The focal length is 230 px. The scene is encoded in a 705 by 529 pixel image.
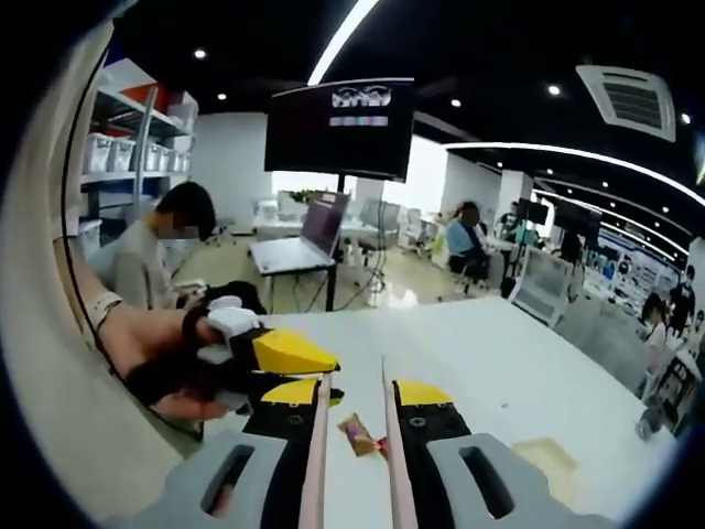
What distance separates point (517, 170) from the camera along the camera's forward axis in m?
4.619

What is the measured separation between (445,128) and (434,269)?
280.8 cm

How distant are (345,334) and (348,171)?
510 millimetres

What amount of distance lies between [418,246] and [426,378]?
423.2 cm

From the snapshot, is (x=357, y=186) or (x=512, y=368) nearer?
(x=512, y=368)

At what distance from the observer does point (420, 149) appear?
15.387 ft

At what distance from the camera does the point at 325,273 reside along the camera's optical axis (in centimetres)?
291.4

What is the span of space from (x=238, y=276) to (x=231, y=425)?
262.2 centimetres

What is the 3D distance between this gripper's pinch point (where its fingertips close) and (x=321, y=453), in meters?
0.078

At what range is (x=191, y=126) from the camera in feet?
6.509

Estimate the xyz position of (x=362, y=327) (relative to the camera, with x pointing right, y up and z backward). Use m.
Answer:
(0.018, -0.156, -0.654)

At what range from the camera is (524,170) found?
4.452 meters

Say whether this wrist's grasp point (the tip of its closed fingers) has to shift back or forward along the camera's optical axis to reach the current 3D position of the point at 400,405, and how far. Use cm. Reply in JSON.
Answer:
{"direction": "back", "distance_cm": 4.5}

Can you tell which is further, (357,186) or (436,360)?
(357,186)

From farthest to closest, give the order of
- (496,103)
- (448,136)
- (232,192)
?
(448,136) > (232,192) > (496,103)

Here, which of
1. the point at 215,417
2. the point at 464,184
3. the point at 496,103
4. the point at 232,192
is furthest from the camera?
the point at 464,184

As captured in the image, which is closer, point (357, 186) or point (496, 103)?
point (496, 103)

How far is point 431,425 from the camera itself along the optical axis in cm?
6.8

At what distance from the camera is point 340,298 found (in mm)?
2485

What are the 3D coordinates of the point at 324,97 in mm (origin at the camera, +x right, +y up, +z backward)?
(-112, 608, -637)

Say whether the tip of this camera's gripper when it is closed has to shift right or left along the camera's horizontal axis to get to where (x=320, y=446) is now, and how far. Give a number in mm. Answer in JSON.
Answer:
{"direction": "left", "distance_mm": 22}

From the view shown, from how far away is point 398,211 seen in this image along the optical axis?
2948mm

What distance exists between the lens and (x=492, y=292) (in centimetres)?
198.6

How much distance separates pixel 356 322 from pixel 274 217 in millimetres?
1965

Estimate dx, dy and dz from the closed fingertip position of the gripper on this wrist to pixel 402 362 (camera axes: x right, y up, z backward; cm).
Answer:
(10.1, -16.1, -40.5)

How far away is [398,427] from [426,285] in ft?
10.490

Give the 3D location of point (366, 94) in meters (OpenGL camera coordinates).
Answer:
(0.030, 0.563, -0.577)
